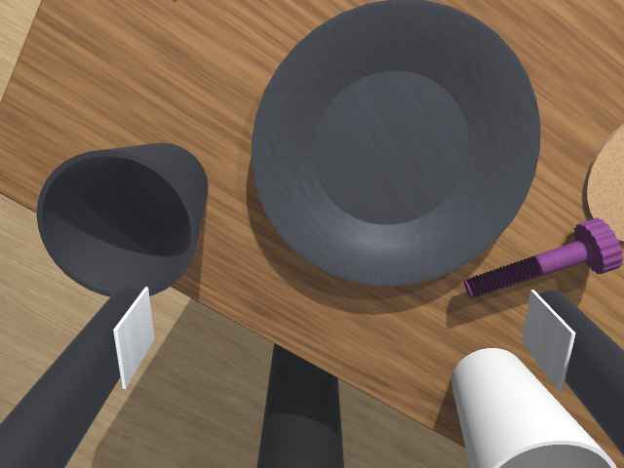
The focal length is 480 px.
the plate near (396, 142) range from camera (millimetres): 330
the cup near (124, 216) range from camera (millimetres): 330
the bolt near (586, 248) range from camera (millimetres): 335
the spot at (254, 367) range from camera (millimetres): 1137
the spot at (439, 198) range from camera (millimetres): 344
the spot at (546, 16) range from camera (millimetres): 305
